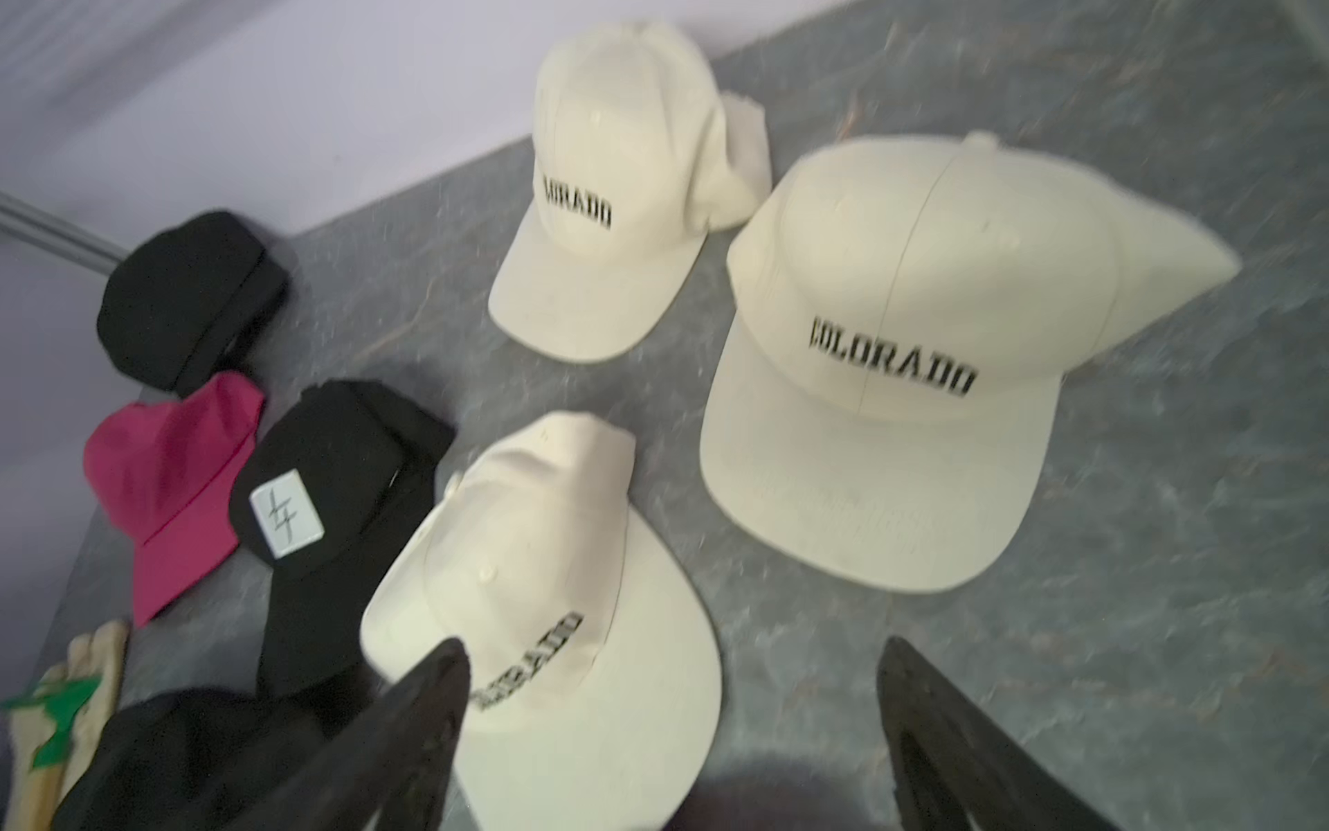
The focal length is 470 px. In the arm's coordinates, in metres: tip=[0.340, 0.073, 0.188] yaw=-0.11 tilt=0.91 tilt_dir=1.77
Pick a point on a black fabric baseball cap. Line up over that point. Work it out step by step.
Black fabric baseball cap: at (338, 469)
Spot straight below the gripper: (787, 633)
Offset right in the picture ≈ -0.313 m
Offset up in the picture ≈ 0.098 m
Picture right, in the arm's axes = (cos(yaw), sin(yaw)) = (cos(-0.11), sin(-0.11)) = (0.994, -0.110)
Picture up, in the arm's axes = (-sin(yaw), cos(yaw)) = (0.110, 0.994)
Move = offset right * picture right + offset up * picture up = -0.313 * (0.994, -0.110) + 0.098 * (0.110, 0.994) = (-0.300, 0.132) m
New position = tip + move = (0.340, 0.073) + (-0.300, 0.132) = (0.040, 0.205) m
Distance to move = sqrt((-0.300)^2 + 0.132^2) = 0.328 m
Already lined up (within 0.02 m)? 0.328 >= 0.02, so no
